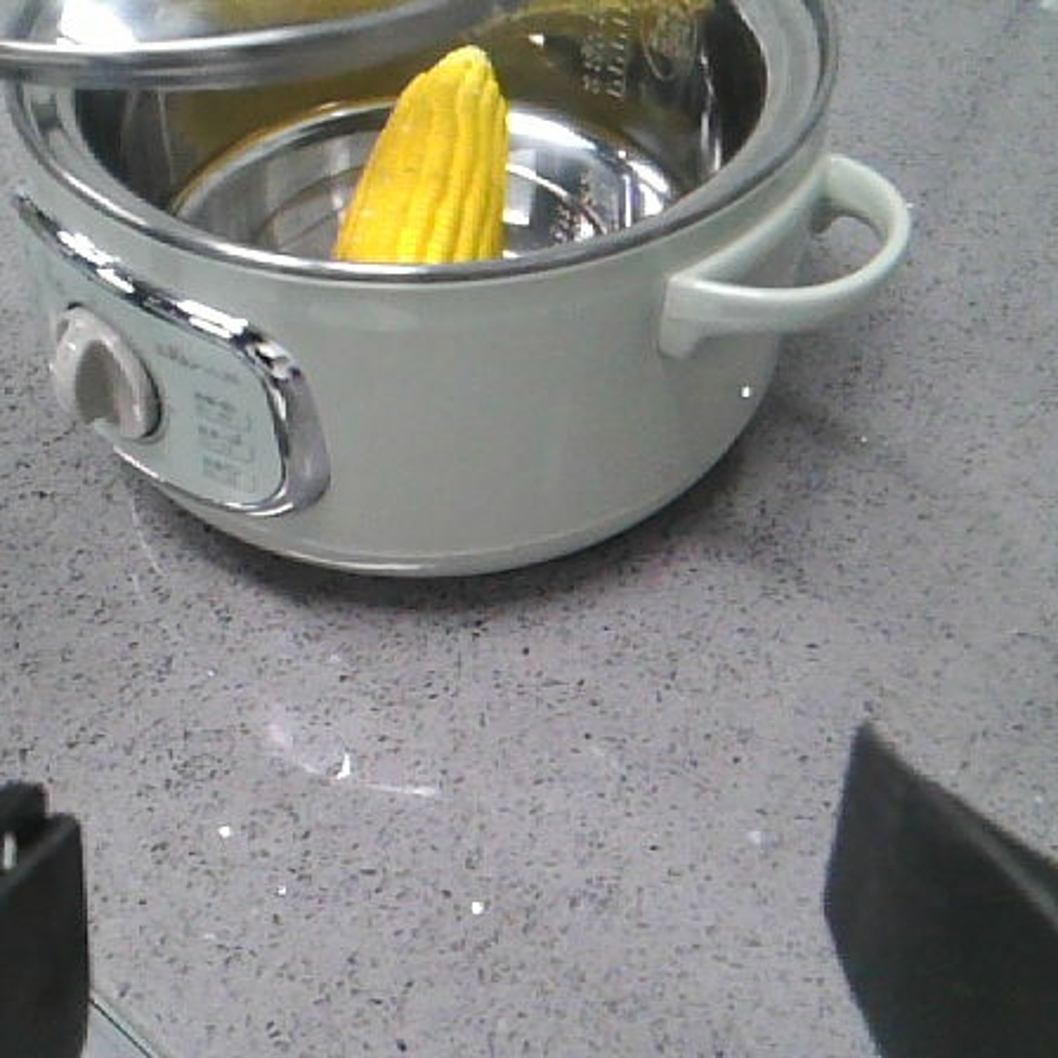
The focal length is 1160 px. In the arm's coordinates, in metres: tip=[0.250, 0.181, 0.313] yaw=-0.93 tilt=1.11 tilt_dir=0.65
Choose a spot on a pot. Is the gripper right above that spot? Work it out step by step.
Pot: pixel (379, 419)
Where the gripper would land: below the image
Gap right in the image ≈ -0.019 m
Gap up in the image ≈ 0.170 m
Image right, in the arm's axes = (cos(yaw), sin(yaw)) = (cos(-0.93), sin(-0.93)) = (0.598, -0.802)
Image up, in the arm's axes = (-sin(yaw), cos(yaw)) = (0.802, 0.598)
Move = gap right · image right + gap up · image up = -0.019 · (0.598, -0.802) + 0.170 · (0.802, 0.598) = (0.125, 0.117) m
Goal = tip + move = (0.250, 0.181) + (0.125, 0.117) = (0.375, 0.298) m
Length of the move = √(0.125² + 0.117²) = 0.171 m
Lined up (within 0.02 m)? 0.171 ≥ 0.02, so no
